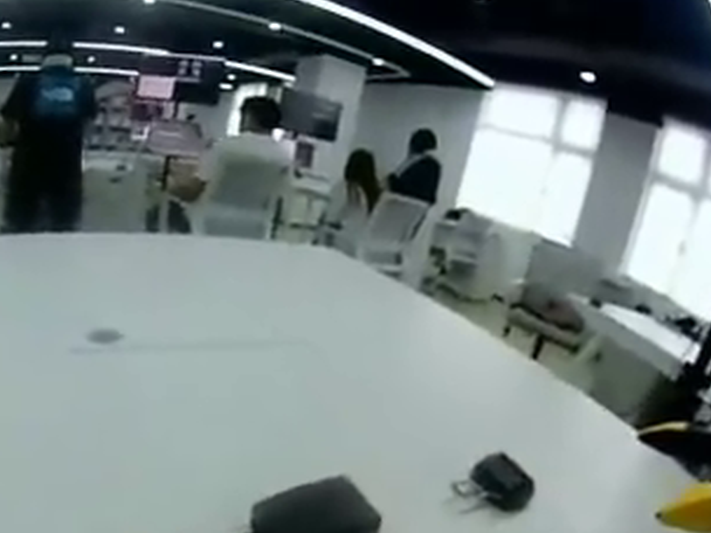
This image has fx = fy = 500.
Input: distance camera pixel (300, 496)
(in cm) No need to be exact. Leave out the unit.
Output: 28
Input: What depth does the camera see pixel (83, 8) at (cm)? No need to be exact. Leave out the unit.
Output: 432
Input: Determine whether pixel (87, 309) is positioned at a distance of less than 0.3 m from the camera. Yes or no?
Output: no
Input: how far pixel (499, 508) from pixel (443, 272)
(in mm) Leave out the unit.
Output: 4098
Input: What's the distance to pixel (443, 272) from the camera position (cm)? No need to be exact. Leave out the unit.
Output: 441
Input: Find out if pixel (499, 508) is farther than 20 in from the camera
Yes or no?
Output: no
